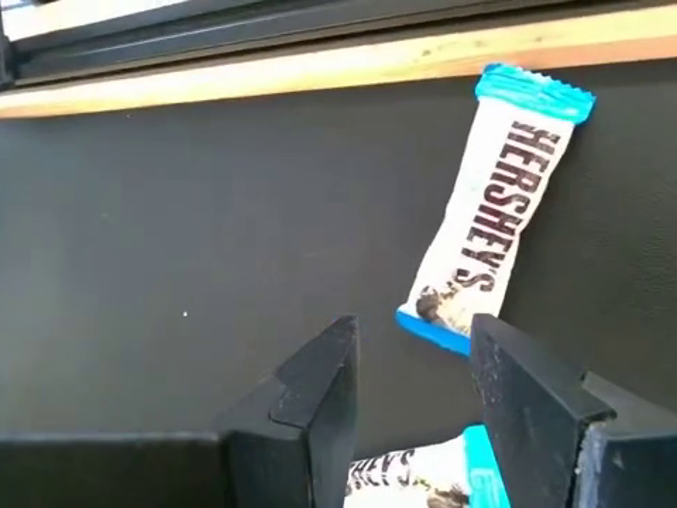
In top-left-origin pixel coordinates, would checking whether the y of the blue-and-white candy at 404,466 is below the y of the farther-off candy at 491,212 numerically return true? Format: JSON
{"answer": "no"}
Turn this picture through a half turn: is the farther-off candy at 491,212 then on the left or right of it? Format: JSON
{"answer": "left"}
